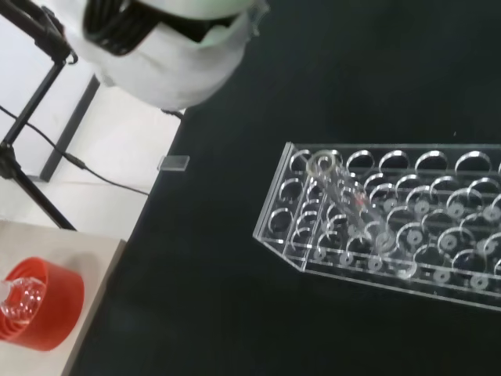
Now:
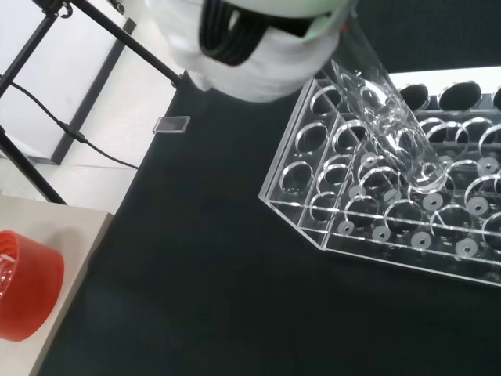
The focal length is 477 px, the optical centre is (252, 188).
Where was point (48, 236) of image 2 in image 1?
[67, 259]
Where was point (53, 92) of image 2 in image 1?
[41, 111]
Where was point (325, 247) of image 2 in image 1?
[304, 270]
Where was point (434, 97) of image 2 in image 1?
[378, 163]
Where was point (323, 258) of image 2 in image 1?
[302, 278]
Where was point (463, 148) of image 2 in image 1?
[403, 194]
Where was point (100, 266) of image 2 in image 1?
[117, 286]
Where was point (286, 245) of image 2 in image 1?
[273, 268]
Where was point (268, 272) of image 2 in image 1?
[260, 289]
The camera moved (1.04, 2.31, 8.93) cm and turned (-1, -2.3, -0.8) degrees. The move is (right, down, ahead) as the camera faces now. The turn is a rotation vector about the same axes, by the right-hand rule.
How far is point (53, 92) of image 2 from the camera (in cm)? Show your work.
Same point in image 1: (41, 111)
Lens distortion: small
Without the rotation = (41, 111) rotated by (1, 2.3, 0.8) degrees = (64, 101)
Parallax in x = 64 − 53 = 11 px
Pixels from centre = 64 − 252 = -188 px
Depth = (focal length × move right − pixels from centre × move ahead) / parallax = (477 × 1.04 − (-188) × 8.93) / 11 = (496.08 − (-1678.84)) / 11 = 2174.92 / 11 = 197.7 cm
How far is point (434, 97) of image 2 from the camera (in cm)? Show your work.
Same point in image 1: (378, 163)
Lens distortion: small
Without the rotation = (378, 163) rotated by (1, 2.3, 0.8) degrees = (399, 156)
Parallax in y = 156 − 97 = 59 px
Pixels from centre = 156 − 188 = -32 px
Depth = (focal length × move down − pixels from centre × move ahead) / parallax = (477 × 2.31 − (-32) × 8.93) / 59 = (1101.87 − (-285.76)) / 59 = 1387.63 / 59 = 23.5 cm
